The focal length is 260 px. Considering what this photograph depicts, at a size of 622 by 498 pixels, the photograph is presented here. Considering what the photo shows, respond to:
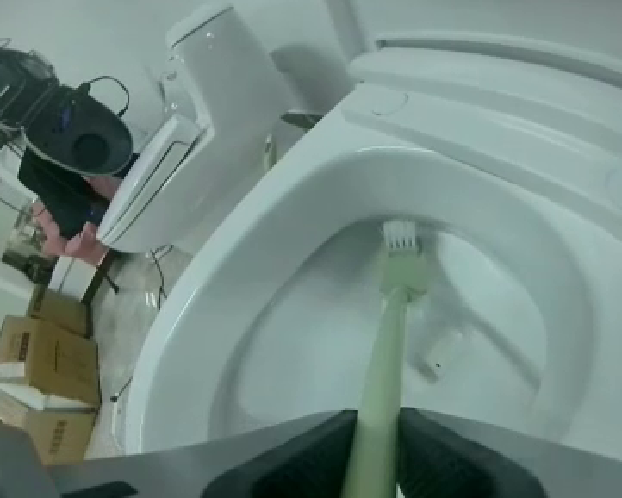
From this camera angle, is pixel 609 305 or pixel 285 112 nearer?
pixel 609 305

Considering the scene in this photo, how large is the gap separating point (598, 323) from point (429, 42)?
22.8cm

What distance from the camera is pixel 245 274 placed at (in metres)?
0.256

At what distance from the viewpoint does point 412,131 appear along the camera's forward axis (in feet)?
0.558

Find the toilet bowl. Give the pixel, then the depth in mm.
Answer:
(223,328), 259 mm

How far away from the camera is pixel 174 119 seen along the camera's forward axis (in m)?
0.634

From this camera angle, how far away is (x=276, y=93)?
65.3 cm

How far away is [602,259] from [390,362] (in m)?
0.114

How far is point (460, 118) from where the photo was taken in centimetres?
14.4

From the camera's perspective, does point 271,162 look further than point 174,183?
No

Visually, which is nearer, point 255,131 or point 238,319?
point 238,319

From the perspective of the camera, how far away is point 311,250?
0.274 metres

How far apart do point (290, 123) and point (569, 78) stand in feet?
2.314

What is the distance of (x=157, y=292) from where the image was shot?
1291 mm

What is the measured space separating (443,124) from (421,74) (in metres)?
0.055

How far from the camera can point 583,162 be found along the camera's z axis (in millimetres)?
82

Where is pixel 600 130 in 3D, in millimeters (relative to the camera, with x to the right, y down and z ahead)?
(138, -68, 74)

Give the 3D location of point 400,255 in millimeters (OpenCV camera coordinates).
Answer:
(77, 5, 216)
